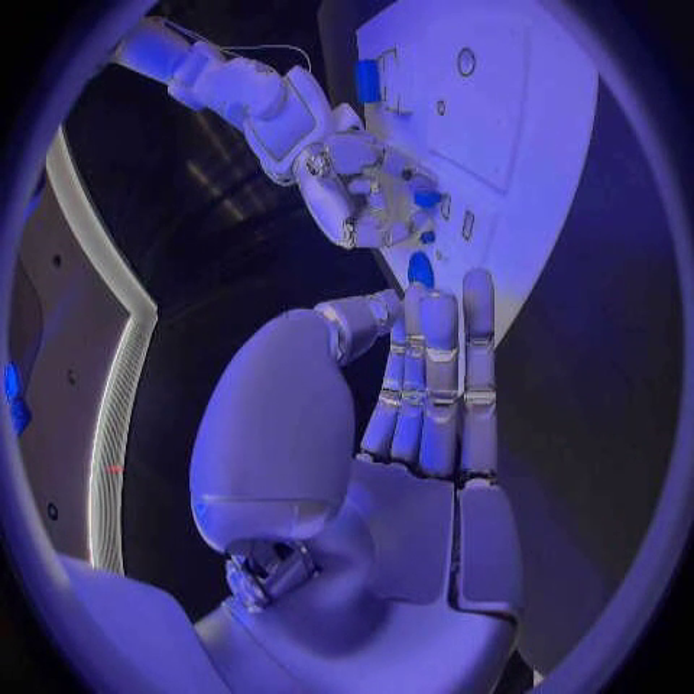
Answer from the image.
* **nearer to lens (the surface at (485,168) / the surface at (453,152)):** surface at (485,168)
* **estimated 3D distance, the surface at (480,259) to the surface at (485,168) (m):** 0.071
* **the surface at (469,195) depth estimate (m):** 0.146
* **closest to lens, the surface at (498,175) or the surface at (480,259):** surface at (498,175)
